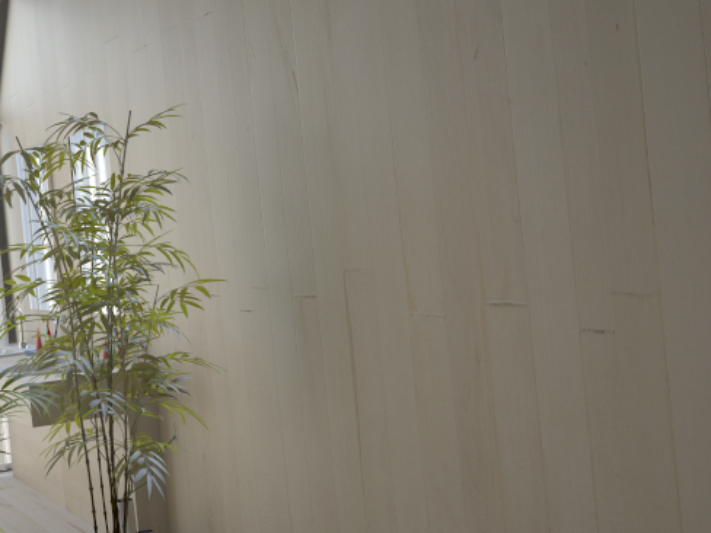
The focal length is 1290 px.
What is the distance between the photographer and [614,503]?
274 centimetres

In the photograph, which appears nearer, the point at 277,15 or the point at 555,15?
the point at 555,15

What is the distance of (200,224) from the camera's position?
4744 mm

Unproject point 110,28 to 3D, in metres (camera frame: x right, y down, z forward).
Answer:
(-1.06, -1.03, 5.49)

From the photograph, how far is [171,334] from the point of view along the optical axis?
5151 millimetres

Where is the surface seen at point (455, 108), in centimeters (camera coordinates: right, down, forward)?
(24, -38, 313)

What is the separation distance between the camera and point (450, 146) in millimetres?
3164

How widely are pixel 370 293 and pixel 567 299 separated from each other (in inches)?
35.3

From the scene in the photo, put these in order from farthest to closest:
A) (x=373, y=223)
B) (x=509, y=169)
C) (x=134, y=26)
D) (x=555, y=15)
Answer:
1. (x=134, y=26)
2. (x=373, y=223)
3. (x=509, y=169)
4. (x=555, y=15)

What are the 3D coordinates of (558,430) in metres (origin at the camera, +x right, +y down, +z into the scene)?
(0.45, 0.36, 2.89)

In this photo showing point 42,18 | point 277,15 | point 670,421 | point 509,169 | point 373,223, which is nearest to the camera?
point 670,421

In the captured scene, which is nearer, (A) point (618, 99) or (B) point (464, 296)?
(A) point (618, 99)

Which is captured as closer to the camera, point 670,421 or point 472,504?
point 670,421

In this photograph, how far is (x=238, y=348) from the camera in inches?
178

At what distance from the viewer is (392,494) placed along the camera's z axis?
142 inches

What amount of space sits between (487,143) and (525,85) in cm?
20

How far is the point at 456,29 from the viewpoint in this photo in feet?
10.1

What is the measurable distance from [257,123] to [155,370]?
89cm

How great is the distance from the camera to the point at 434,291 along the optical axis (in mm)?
3300

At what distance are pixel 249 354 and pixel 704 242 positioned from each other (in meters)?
2.28

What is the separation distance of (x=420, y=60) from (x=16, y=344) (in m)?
4.73

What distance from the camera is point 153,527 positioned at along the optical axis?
5.38m

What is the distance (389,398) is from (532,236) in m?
0.85
